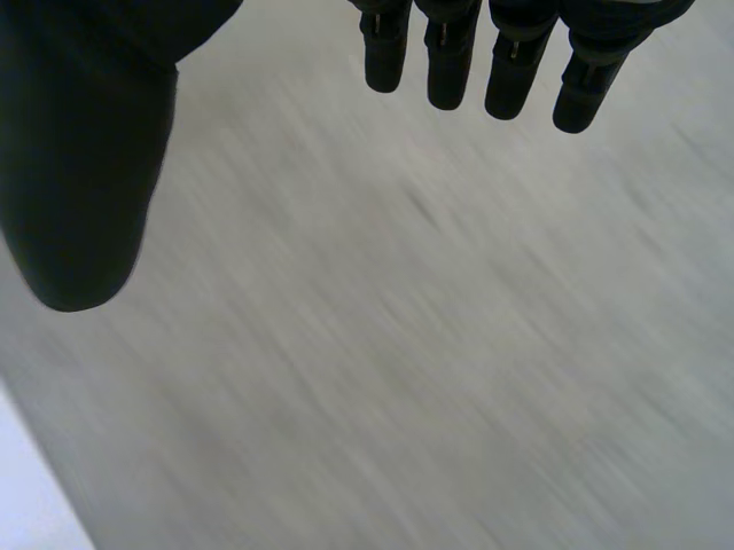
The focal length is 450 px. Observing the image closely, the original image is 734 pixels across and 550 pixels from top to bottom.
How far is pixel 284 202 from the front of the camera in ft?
2.007

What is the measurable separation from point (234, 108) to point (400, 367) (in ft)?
1.385

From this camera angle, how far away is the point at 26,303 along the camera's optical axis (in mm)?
564

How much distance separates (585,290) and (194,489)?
57.0cm

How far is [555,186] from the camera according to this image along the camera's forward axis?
2.123 ft

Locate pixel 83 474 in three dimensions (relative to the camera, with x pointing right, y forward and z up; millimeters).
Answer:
(-335, 535, -244)

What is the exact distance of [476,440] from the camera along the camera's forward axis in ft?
1.892

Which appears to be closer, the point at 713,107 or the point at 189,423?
the point at 189,423

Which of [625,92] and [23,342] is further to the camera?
[625,92]

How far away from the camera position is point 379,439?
0.568 m

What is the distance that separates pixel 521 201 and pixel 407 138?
0.184m

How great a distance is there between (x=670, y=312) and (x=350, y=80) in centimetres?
55.9

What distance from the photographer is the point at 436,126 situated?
64.8 cm

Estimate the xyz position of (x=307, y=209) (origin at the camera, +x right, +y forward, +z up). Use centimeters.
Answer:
(-7.4, 61.2, 8.4)

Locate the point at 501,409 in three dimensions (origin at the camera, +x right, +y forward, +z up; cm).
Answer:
(18.0, 58.6, -18.0)

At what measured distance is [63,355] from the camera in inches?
21.90

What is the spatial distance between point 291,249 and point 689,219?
57.8cm

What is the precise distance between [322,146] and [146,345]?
0.351 m

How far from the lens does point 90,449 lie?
1.773 ft

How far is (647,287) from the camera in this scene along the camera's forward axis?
0.632 metres

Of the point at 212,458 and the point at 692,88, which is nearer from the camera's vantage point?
the point at 212,458
